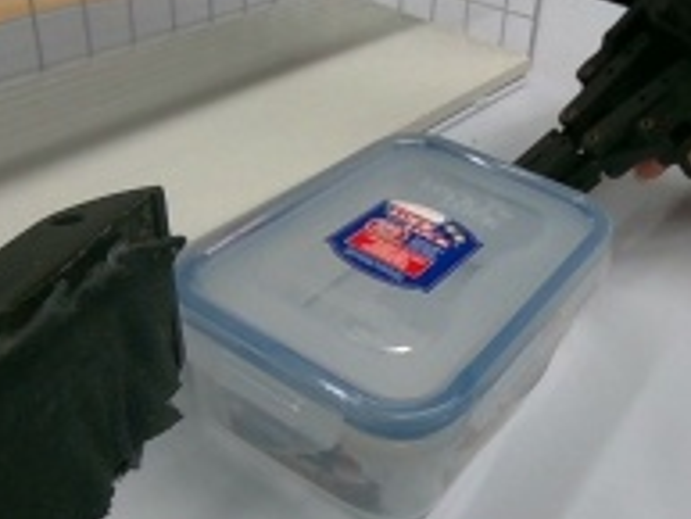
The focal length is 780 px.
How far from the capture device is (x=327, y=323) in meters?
0.205

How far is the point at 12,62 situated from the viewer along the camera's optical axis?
40.2cm

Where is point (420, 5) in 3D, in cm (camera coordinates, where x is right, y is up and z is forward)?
(5.1, 17.2, 51.5)

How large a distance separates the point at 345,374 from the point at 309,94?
0.748 feet

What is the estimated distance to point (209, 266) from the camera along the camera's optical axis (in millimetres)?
224

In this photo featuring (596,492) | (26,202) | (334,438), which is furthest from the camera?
(26,202)

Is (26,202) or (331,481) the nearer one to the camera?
(331,481)

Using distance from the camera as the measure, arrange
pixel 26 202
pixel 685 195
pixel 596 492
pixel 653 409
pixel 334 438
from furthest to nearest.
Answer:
pixel 685 195 → pixel 26 202 → pixel 653 409 → pixel 596 492 → pixel 334 438

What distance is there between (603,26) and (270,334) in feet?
1.381

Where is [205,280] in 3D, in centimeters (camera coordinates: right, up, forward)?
(-3.6, -0.5, 21.9)

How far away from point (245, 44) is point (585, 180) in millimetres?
226

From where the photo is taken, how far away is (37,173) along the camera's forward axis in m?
0.326

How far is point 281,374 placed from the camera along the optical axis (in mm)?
194

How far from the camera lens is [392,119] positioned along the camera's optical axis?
14.77 inches

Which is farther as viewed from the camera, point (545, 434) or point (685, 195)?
point (685, 195)

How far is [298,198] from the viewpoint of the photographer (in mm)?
250

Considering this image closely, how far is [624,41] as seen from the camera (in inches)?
11.56

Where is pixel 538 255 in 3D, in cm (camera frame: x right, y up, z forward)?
(5.8, 0.1, 23.0)

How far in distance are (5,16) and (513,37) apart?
0.988 ft

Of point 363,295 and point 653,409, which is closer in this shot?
point 363,295

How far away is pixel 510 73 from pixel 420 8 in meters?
0.108

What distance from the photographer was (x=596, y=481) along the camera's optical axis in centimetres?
22.6

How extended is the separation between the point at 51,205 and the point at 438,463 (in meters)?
0.184
